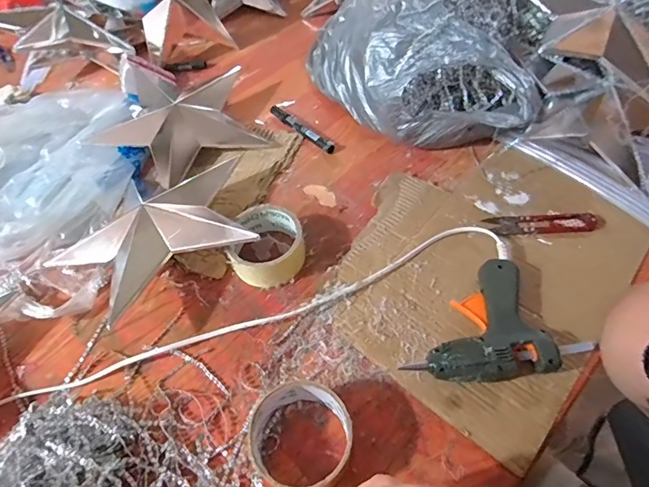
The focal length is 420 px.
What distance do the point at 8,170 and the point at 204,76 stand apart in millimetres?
347

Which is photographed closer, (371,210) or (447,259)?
(447,259)

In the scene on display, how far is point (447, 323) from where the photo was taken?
16.69 inches

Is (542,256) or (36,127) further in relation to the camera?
(36,127)

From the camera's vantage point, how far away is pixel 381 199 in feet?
1.741

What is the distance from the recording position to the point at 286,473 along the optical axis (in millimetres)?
357

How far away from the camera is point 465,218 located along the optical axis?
50.0 centimetres

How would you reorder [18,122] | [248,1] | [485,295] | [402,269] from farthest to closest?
1. [248,1]
2. [18,122]
3. [402,269]
4. [485,295]

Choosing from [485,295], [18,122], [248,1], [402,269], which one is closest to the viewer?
[485,295]

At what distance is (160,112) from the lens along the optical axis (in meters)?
0.615

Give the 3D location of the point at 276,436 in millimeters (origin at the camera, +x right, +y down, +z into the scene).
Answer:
(-43, 172, 373)

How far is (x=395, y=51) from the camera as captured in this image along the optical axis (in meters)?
0.497

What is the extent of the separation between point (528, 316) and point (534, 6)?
37.1 centimetres

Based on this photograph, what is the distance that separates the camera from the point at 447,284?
0.448 metres

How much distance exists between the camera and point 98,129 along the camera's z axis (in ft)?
1.953

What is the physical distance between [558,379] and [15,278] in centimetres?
59.0

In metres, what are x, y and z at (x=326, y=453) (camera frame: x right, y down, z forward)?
(0.001, 0.181, 0.363)

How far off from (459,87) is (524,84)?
14.0 cm

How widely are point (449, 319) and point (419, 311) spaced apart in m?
0.030

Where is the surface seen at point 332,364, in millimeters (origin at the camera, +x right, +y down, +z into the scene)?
(8, 118, 409)

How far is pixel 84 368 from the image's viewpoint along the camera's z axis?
1.390 feet

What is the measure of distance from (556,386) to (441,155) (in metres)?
0.317

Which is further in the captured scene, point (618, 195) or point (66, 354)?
point (618, 195)
